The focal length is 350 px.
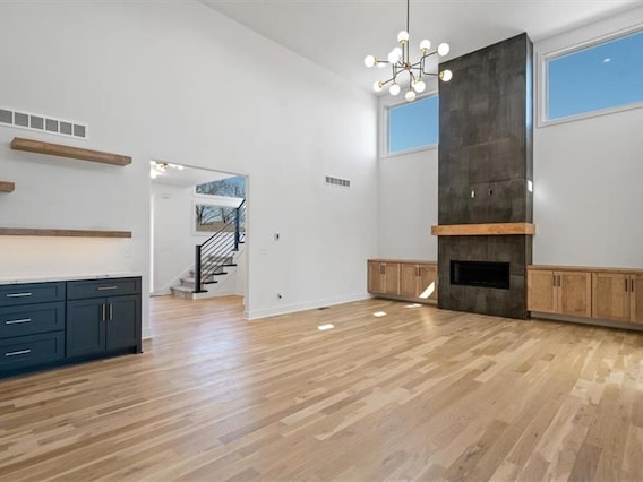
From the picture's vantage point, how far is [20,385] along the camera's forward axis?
10.9 feet

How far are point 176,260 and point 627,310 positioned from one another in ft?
33.4

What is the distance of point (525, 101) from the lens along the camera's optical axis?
6.12 meters

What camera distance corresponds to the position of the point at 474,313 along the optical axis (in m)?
6.57

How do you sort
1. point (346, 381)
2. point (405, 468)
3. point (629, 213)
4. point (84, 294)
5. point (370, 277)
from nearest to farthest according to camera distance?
point (405, 468) < point (346, 381) < point (84, 294) < point (629, 213) < point (370, 277)

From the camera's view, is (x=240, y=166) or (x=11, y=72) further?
(x=240, y=166)

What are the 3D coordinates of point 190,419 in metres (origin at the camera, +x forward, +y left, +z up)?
(2.61, 0.96, -1.31)

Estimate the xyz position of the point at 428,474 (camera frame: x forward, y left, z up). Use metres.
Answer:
(1.94, -0.60, -1.31)

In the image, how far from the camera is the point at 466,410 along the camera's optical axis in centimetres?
269

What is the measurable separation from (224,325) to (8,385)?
2763 mm

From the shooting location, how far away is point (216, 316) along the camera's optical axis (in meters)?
6.51

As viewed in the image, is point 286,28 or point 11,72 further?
point 286,28

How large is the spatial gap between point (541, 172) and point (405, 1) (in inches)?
149

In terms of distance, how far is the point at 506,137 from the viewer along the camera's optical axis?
20.7 feet

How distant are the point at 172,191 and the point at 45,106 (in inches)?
249

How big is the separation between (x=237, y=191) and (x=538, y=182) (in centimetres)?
892

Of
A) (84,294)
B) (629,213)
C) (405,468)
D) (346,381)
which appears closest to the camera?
(405,468)

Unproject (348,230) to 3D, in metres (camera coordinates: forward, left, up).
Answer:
(8.03, -0.62, 0.25)

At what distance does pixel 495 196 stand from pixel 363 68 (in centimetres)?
384

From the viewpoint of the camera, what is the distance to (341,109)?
787 cm

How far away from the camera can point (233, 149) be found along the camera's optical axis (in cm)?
596

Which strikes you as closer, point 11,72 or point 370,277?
point 11,72

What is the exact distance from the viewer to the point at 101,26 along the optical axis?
453 cm
